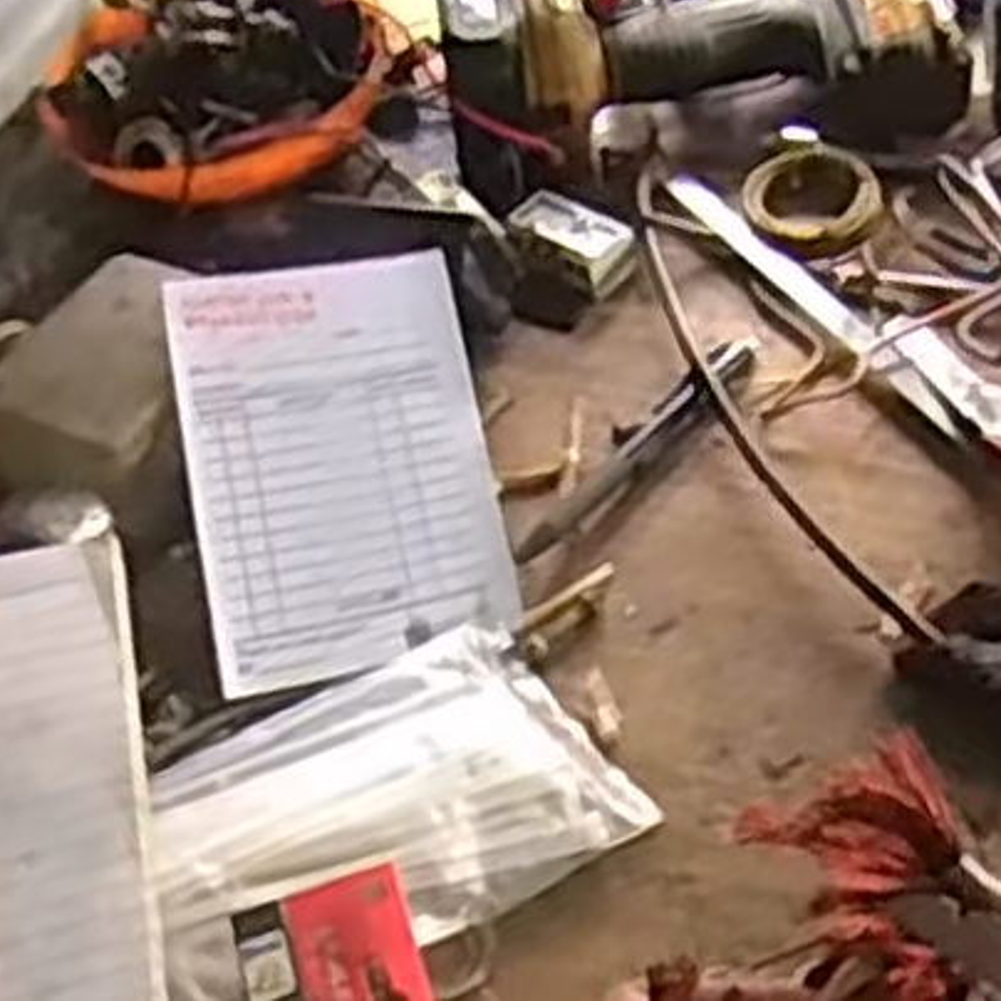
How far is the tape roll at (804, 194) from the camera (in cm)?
73.3
